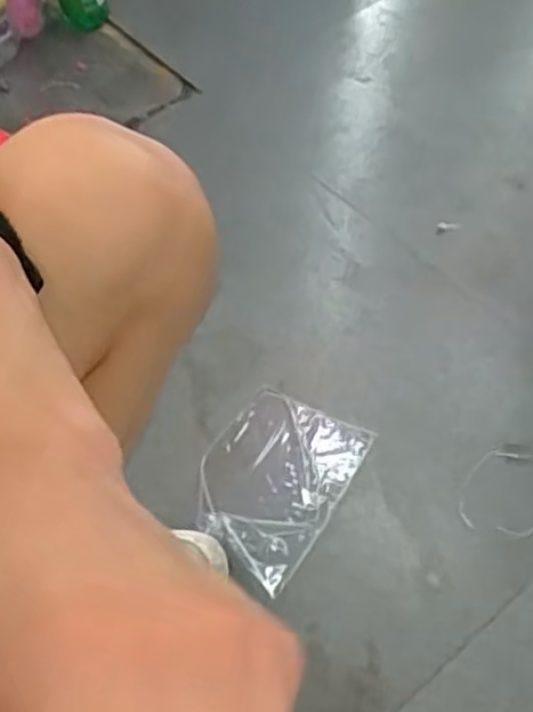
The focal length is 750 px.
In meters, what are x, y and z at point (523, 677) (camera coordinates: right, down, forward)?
(0.231, 0.290, 0.681)

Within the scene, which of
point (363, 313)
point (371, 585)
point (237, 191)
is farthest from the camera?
point (237, 191)

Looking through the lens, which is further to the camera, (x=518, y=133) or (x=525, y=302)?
(x=518, y=133)

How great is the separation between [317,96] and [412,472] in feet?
2.515

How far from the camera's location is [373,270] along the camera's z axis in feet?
3.206

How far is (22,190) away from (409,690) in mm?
558

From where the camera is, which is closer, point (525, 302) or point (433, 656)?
point (433, 656)

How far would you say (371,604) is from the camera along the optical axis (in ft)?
2.377

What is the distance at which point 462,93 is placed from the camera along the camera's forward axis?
47.66 inches

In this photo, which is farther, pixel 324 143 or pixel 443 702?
pixel 324 143

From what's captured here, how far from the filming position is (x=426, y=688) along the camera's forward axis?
2.201ft

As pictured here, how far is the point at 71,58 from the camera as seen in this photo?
3.916 feet

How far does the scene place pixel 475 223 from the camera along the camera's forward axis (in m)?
1.026

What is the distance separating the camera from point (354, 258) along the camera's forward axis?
0.985m

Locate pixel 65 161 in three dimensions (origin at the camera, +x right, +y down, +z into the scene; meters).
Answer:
(-0.090, -0.086, 0.334)

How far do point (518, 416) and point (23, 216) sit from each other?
63.6 centimetres

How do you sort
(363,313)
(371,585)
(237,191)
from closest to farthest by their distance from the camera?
(371,585) < (363,313) < (237,191)

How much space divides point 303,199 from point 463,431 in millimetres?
396

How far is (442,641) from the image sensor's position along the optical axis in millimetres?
699

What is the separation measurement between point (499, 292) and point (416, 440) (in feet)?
0.803

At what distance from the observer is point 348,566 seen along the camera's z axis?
0.752 meters

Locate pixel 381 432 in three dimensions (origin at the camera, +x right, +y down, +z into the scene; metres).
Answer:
(0.126, 0.085, 0.829)

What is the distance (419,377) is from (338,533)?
0.207 meters
